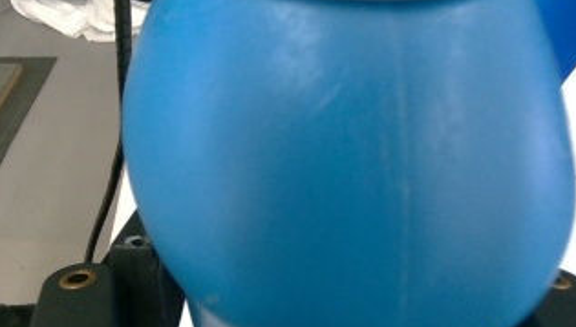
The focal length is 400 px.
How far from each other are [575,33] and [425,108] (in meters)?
0.356

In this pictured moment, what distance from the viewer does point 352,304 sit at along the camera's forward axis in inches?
2.17

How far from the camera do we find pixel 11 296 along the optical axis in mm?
911

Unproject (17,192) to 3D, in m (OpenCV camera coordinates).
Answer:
(-0.813, 0.087, 1.120)

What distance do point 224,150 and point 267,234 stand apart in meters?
0.013

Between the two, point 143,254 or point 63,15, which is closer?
point 143,254

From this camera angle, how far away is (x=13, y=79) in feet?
4.733

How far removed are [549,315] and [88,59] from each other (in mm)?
1813

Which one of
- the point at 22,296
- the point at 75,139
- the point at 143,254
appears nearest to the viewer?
the point at 143,254

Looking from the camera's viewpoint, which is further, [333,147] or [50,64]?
[50,64]

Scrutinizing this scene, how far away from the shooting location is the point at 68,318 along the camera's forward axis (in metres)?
0.062

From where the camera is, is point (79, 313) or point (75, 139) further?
point (75, 139)

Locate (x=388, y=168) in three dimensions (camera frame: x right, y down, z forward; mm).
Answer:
(13, 1, 52)

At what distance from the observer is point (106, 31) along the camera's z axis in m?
1.693

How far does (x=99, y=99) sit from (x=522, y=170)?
1.568 m

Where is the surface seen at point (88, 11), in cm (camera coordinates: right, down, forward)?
(-87.2, -66.4, 169.4)

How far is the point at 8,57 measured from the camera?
156.9cm

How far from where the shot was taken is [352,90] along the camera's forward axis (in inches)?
2.02

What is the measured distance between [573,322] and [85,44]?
75.43 inches

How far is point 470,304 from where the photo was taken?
58 millimetres

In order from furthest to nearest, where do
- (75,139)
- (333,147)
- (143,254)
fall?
(75,139), (143,254), (333,147)

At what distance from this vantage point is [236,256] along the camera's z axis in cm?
5.4

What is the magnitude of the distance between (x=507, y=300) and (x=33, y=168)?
1400mm
